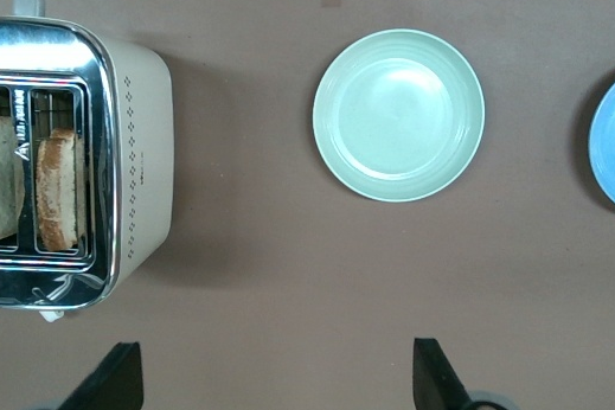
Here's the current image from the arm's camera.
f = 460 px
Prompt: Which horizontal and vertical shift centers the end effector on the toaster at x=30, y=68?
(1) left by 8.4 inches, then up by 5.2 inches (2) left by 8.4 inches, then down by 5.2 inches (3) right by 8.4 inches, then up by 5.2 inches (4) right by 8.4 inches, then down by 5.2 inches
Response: 1

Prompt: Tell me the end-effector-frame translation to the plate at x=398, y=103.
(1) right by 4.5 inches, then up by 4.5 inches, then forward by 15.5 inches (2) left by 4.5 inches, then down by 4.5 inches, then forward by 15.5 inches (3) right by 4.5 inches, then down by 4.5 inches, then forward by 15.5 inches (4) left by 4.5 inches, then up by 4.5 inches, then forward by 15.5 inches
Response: 1

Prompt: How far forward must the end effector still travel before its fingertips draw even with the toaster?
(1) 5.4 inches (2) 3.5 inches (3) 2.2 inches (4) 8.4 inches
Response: 4

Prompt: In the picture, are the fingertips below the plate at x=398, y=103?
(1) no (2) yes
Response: 2

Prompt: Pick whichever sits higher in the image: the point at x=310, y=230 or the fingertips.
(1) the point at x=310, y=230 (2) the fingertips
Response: 1

